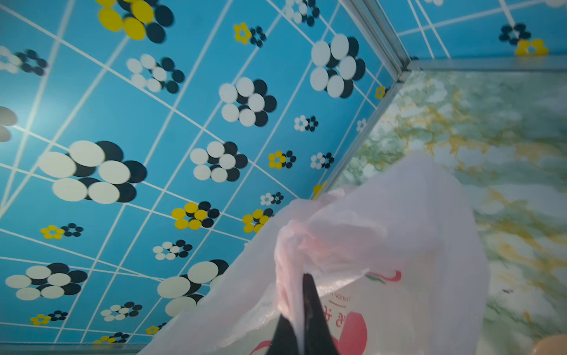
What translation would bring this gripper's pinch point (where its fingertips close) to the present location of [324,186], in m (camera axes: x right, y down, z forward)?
(0.073, -0.014, 0.452)

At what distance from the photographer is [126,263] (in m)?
0.470

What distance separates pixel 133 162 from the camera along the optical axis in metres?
0.392

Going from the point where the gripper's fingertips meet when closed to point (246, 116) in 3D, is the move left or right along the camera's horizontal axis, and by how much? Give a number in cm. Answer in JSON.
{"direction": "left", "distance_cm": 11.4}

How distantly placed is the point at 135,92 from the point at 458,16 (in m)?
0.570

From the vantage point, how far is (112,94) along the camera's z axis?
34.2cm

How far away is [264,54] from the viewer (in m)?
0.402

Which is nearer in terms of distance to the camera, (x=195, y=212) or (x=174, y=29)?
(x=174, y=29)

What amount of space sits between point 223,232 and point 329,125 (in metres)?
0.388

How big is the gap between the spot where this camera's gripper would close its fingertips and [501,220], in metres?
0.290

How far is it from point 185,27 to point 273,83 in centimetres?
17.8

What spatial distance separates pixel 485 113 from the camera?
304 mm

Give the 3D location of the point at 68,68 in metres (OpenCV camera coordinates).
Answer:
(-0.363, -0.153, 0.312)

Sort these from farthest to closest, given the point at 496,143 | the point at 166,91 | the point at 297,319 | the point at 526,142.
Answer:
the point at 166,91
the point at 496,143
the point at 526,142
the point at 297,319

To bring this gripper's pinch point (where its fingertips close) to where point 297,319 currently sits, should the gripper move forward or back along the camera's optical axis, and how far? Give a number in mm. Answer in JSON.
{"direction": "back", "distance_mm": 27}

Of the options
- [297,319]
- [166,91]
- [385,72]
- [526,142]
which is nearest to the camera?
[297,319]

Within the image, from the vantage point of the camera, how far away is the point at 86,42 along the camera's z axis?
0.308 meters

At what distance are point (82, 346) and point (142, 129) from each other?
576 mm

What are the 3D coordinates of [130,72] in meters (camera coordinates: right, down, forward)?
(-0.292, -0.160, 0.340)

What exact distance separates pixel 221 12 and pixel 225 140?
0.220 m

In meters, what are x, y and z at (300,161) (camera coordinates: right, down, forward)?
(0.004, -0.028, 0.530)

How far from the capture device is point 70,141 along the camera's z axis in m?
0.347

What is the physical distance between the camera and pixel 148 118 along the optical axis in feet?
1.225

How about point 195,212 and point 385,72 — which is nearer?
point 195,212

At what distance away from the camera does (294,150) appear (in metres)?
0.512

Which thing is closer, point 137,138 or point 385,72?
point 137,138

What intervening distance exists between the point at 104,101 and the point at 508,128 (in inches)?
24.94
